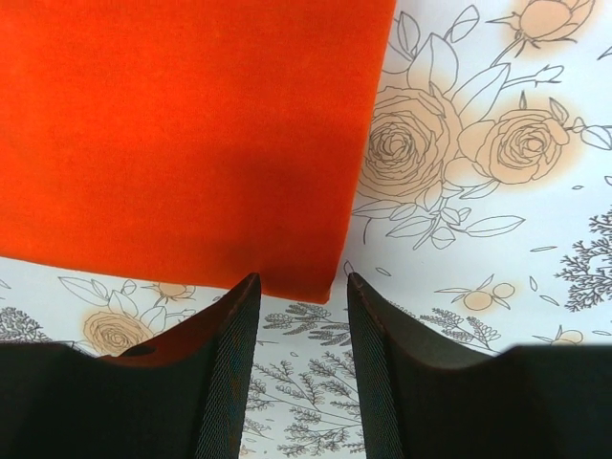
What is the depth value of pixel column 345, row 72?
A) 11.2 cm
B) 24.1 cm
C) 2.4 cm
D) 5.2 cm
A) 11.2 cm
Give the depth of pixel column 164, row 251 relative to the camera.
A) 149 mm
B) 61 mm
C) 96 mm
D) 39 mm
A) 149 mm
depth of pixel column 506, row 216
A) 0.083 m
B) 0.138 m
B) 0.138 m
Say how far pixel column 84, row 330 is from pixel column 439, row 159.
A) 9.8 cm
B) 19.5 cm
B) 19.5 cm
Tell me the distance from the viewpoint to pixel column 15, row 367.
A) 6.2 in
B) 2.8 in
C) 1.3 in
C) 1.3 in
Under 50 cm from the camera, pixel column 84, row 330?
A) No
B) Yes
B) Yes
